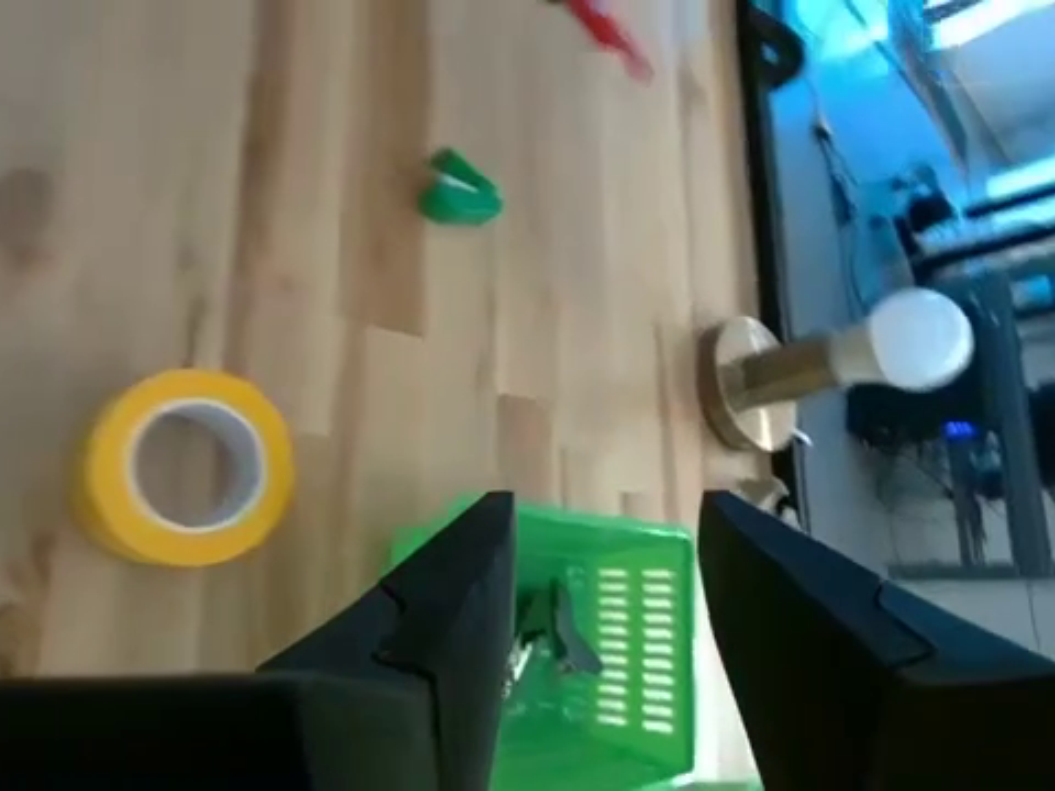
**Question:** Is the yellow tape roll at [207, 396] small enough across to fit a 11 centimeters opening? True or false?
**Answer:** True

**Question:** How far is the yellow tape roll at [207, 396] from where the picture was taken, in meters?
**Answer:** ~0.228 meters

